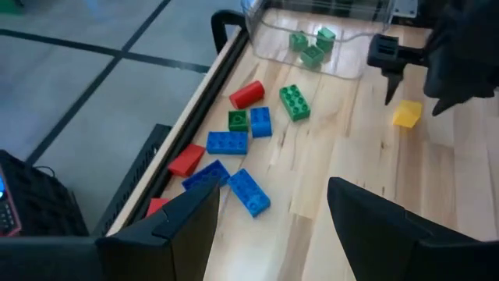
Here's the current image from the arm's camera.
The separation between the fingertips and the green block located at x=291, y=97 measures 0.349 m.
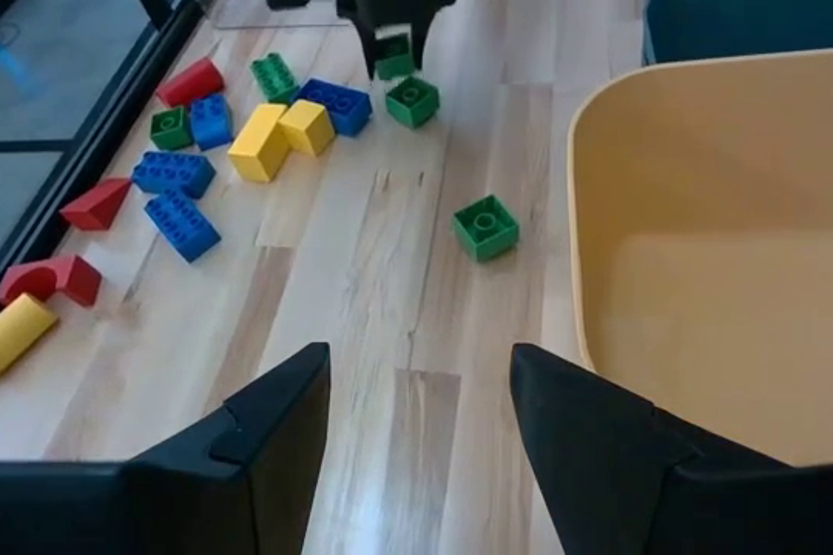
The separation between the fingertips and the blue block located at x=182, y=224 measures 0.321 m.
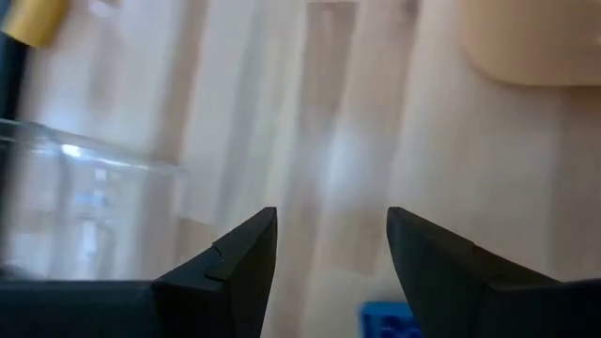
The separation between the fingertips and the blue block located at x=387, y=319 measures 0.117 m.
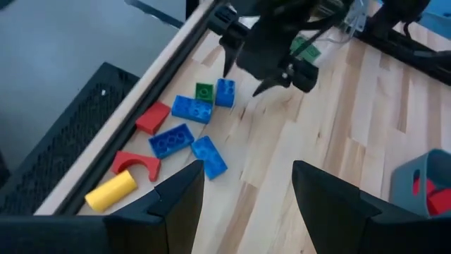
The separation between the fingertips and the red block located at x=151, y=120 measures 0.286 m.
